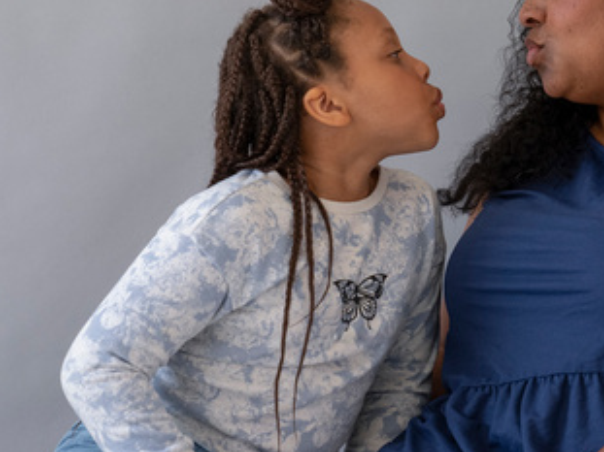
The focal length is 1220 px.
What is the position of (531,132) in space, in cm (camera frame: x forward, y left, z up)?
(189, -36, 15)

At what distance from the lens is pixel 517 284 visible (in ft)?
5.60

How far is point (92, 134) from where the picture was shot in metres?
2.39

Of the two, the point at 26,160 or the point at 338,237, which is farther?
the point at 26,160

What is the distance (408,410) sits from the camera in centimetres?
186

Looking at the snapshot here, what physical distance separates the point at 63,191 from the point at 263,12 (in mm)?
808

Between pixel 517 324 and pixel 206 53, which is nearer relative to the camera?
pixel 517 324

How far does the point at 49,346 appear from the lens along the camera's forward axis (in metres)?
2.41

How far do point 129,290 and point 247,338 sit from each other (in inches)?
7.1

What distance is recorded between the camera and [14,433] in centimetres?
242

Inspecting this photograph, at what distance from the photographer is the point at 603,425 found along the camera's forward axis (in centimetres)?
154

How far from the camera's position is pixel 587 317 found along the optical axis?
161 cm

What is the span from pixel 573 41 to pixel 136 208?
3.30 feet

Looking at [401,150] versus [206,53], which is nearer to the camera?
[401,150]

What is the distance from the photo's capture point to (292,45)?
1712mm

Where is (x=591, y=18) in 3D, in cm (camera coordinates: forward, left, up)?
(173, -41, 30)

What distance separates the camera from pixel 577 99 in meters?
1.80

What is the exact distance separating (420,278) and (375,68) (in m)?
0.32

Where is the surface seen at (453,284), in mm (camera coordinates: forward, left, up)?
(1819, -227, -87)

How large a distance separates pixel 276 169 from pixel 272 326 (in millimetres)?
224

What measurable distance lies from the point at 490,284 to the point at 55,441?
1.07 meters
